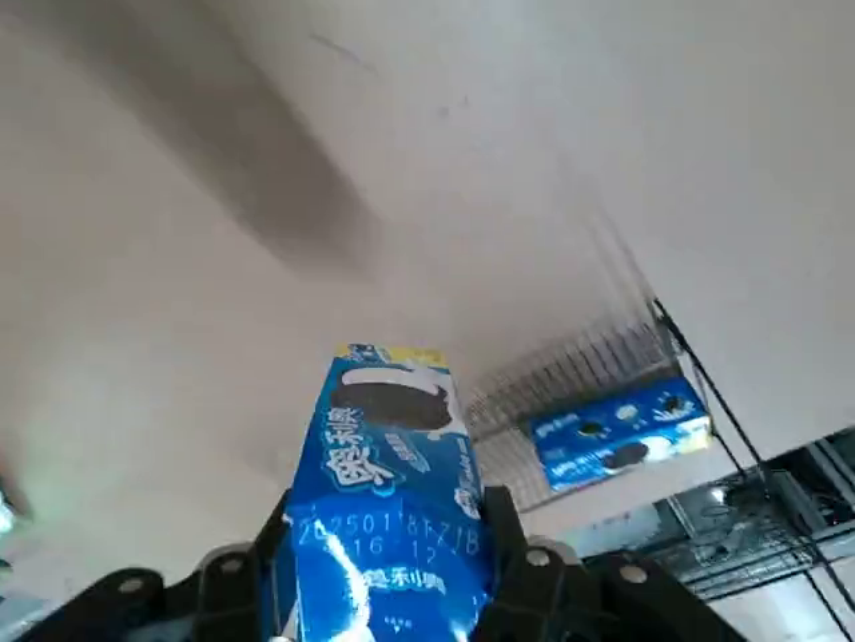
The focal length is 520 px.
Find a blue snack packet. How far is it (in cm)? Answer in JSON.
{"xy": [390, 541], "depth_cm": 12.2}
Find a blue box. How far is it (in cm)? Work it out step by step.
Position in the image: (657, 421)
Endpoints: (540, 458), (704, 408)
Apparent size = sqrt((704 - 540)^2 + (458 - 408)^2) = 171 px
Real size: about 16.9 cm
Depth = focal length * real size / apparent size = 520 * 16.9 / 171 = 51.4 cm
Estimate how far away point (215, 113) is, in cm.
31.4
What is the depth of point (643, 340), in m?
0.513
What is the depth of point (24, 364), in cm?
43.1
